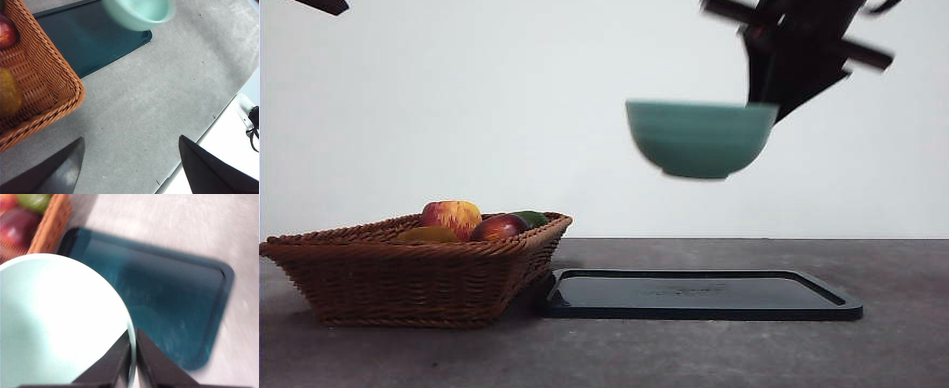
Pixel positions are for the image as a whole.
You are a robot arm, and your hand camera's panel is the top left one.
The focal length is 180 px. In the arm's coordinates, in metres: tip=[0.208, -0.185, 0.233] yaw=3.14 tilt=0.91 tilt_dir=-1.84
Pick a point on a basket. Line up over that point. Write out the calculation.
Basket: pixel (45, 81)
Going straight down, the gripper lands at: (91, 176)
Gap right in the image ≈ -0.098 m
Gap up in the image ≈ 0.145 m
Image right, in the arm's axes = (cos(yaw), sin(yaw)) = (cos(3.14), sin(3.14)) = (-1.000, 0.002)
Image up, in the arm's axes = (-sin(yaw), cos(yaw)) = (-0.002, -1.000)
Move = gap right × image right + gap up × image up = -0.098 × (-1.000, 0.002) + 0.145 × (-0.002, -1.000) = (0.098, -0.145) m
New position = tip + move = (0.208, -0.185) + (0.098, -0.145) = (0.306, -0.330) m
Length of the move = √(0.098² + (-0.145)²) = 0.175 m
Lined up to begin with (within 0.02 m)? 0.175 ≥ 0.02, so no
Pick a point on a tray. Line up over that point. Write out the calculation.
Tray: pixel (93, 40)
Going straight down, the gripper lands at: (91, 176)
Gap right in the image ≈ -0.026 m
Gap up in the image ≈ 0.271 m
Image right, in the arm's axes = (cos(yaw), sin(yaw)) = (cos(3.14), sin(3.14)) = (-1.000, 0.002)
Image up, in the arm's axes = (-sin(yaw), cos(yaw)) = (-0.002, -1.000)
Move = gap right × image right + gap up × image up = -0.026 × (-1.000, 0.002) + 0.271 × (-0.002, -1.000) = (0.025, -0.271) m
New position = tip + move = (0.208, -0.185) + (0.025, -0.271) = (0.233, -0.456) m
Length of the move = √(0.025² + (-0.271)²) = 0.272 m
Lined up to begin with (within 0.02 m)? 0.272 ≥ 0.02, so no
